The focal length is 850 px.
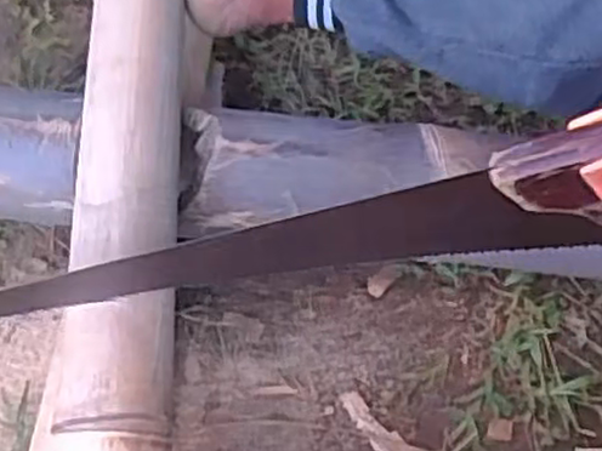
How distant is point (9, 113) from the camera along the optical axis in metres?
0.588

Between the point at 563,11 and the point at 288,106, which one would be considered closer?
the point at 563,11

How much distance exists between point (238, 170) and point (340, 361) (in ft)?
0.580

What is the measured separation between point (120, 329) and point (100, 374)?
0.090ft

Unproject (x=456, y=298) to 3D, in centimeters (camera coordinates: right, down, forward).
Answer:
(12.2, 5.7, 66.4)

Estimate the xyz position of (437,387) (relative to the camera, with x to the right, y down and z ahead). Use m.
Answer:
(0.102, 0.120, 0.636)

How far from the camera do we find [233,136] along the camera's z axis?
58.5 cm

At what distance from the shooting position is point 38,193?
0.586m

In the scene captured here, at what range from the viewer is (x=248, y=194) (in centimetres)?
58.0

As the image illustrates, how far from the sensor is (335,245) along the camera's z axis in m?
0.436

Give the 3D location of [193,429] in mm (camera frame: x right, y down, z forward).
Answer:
(-78, 148, 634)

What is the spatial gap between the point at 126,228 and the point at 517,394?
12.30 inches

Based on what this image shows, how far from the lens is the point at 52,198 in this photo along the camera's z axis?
0.589 m

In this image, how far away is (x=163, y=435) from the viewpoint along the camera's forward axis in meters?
0.473

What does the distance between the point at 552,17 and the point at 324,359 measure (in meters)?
0.303

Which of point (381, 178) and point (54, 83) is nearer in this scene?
point (381, 178)

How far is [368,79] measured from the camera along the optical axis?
0.796 m

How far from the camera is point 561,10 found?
547mm

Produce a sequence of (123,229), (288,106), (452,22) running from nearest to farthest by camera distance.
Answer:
(123,229) < (452,22) < (288,106)

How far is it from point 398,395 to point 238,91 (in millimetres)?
326

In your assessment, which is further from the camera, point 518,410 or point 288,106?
point 288,106

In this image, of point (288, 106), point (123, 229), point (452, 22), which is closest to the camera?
point (123, 229)

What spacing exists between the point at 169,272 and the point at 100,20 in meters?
0.220
